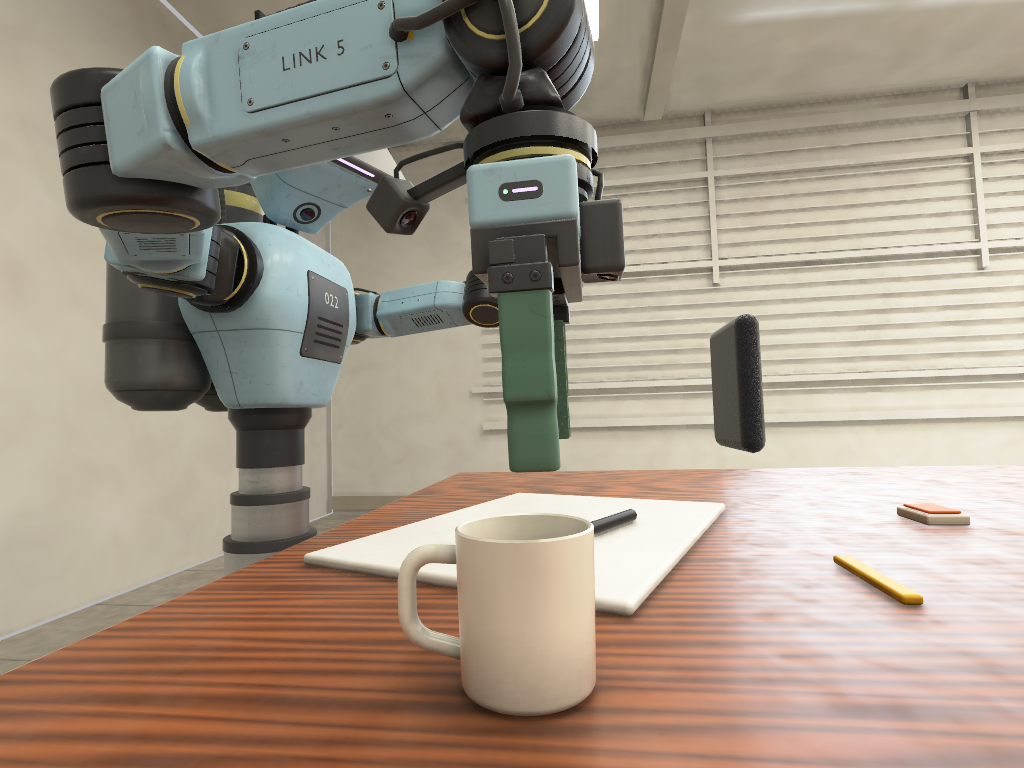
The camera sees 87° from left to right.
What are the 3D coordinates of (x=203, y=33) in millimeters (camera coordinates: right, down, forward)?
(-2097, -2382, 3640)

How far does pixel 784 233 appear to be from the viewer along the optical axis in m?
4.66

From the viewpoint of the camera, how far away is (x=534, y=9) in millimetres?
243

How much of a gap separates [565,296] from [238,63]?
0.741 feet

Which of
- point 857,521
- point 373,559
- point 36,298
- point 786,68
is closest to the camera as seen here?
point 373,559

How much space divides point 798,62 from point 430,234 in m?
3.32

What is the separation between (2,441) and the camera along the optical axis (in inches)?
92.98

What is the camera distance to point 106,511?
2.85 m

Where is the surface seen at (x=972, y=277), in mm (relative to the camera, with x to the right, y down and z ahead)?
(3800, -879, 4418)

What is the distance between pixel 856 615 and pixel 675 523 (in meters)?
0.29

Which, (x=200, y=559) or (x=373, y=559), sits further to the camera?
(x=200, y=559)

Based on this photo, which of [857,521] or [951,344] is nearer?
[857,521]

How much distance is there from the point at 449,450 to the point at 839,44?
4.44m

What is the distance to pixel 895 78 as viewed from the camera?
4.36 m

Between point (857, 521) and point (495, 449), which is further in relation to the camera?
point (495, 449)

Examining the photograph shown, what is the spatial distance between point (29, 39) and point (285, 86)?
3457 mm

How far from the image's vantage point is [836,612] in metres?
0.40

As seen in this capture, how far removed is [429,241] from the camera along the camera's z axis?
5.13 m

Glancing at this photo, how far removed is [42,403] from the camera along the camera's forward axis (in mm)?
2540

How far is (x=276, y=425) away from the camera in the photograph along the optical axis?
853 millimetres

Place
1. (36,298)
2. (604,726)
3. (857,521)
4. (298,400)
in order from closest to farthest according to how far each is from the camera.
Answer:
(604,726), (857,521), (298,400), (36,298)

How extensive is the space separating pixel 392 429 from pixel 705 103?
13.240 feet

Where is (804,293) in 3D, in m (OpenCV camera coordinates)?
(2.515, -0.778, 4.604)
